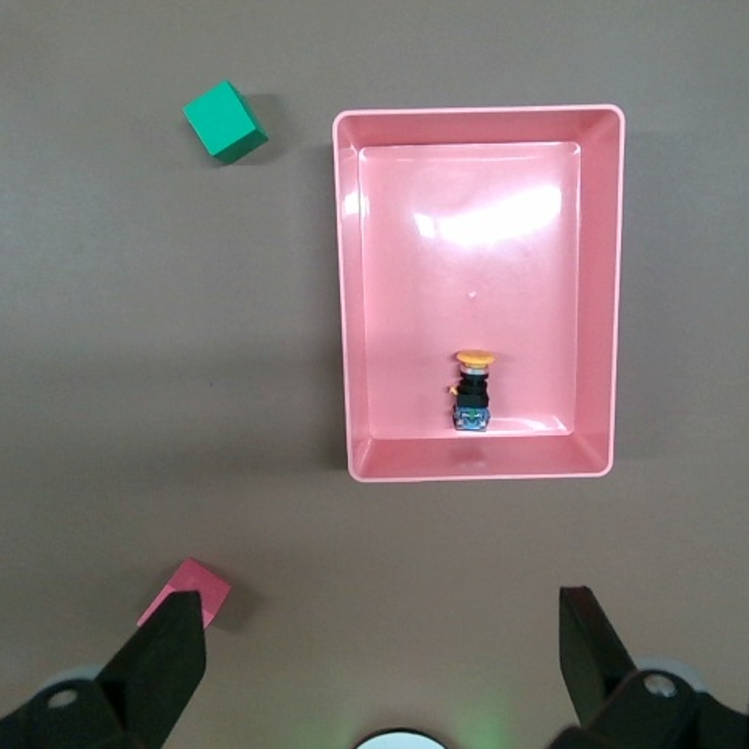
Horizontally in the image, is the pink bin at pixel (482, 214) on the left or the right of the green cube at pixel (225, 124)?
[A] right [B] left
Answer: A
Is the green cube at pixel (225, 124) under 10 centimeters across?
[A] Yes [B] No
Answer: A
